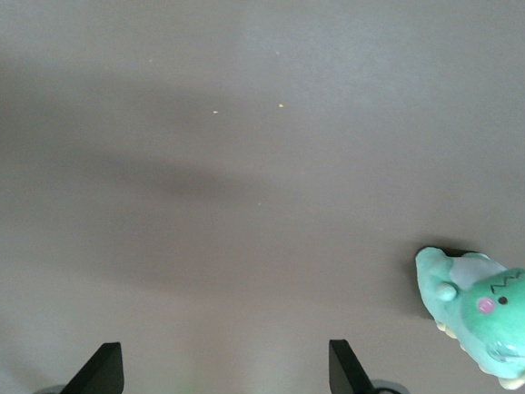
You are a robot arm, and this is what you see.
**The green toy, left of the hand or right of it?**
right

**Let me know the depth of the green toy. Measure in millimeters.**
382

